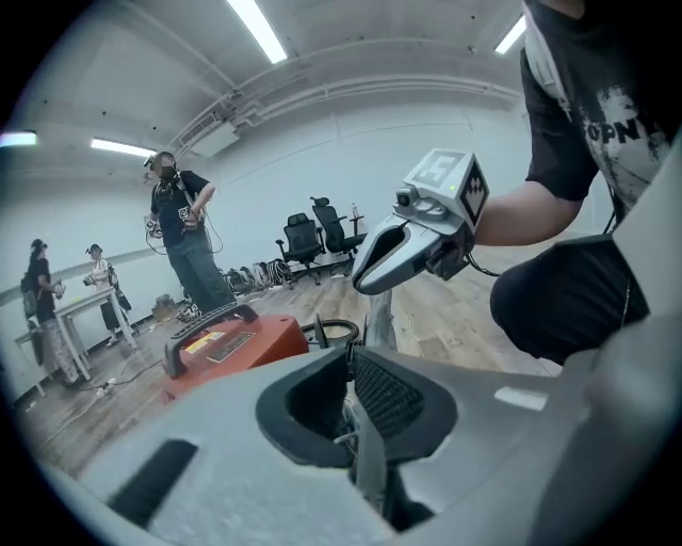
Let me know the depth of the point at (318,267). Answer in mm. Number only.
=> 2873
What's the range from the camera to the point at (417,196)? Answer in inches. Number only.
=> 7.0
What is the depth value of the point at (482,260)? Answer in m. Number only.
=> 1.397
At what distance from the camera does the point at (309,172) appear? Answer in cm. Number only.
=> 246.6
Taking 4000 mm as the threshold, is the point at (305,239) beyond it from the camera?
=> No.
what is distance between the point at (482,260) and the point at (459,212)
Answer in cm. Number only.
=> 182.2
